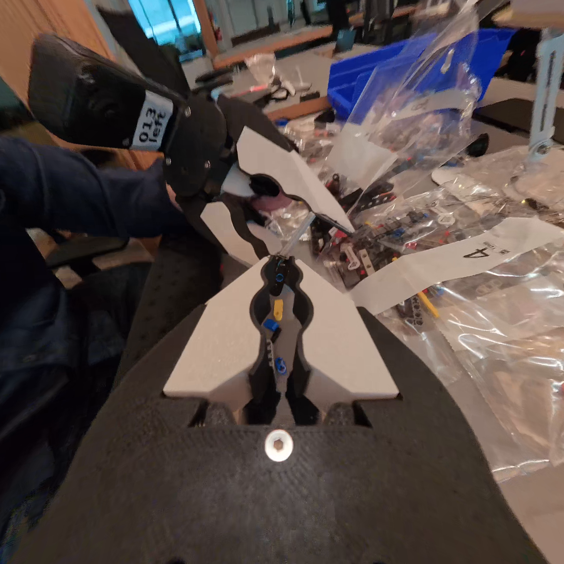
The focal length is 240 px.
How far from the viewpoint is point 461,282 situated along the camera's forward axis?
0.222 meters

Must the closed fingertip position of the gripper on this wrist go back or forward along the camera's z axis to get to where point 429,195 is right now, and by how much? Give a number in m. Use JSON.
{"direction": "forward", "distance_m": 0.131}

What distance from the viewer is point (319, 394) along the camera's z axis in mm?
71

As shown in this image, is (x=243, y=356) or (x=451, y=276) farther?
(x=451, y=276)

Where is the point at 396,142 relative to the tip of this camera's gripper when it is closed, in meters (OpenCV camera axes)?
(0.191, -0.220, 0.245)

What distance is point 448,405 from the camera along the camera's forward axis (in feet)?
0.200

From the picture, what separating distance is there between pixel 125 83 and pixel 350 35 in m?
1.512

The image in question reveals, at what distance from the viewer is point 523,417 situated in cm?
15.5

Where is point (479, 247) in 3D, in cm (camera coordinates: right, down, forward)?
(17.6, -3.1, 21.2)

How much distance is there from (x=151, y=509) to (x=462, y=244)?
0.889 ft

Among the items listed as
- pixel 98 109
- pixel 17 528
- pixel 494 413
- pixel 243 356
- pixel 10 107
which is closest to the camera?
pixel 243 356

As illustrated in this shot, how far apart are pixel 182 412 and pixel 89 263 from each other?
29.87 inches

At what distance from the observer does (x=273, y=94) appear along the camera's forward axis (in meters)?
0.733

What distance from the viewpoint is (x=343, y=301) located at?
97 mm

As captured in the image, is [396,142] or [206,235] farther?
[396,142]

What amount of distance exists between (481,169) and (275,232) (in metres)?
0.301

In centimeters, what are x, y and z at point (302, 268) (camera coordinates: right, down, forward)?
(1.0, -0.7, 11.8)

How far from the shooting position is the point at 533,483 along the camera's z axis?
13.8 centimetres

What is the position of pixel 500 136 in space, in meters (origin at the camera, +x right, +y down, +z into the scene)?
(0.363, -0.241, 0.392)

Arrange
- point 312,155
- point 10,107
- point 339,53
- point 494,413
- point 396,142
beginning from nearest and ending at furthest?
point 494,413
point 396,142
point 312,155
point 339,53
point 10,107

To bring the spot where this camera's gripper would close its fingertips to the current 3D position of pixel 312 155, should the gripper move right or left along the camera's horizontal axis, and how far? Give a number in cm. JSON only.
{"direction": "right", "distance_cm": 5.8}

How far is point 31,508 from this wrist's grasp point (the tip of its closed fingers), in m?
0.397

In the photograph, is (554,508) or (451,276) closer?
(554,508)

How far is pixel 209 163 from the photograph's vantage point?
0.177 m

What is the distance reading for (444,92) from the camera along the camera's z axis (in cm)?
37.5

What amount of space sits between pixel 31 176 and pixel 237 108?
312 mm

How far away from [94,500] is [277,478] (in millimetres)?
33
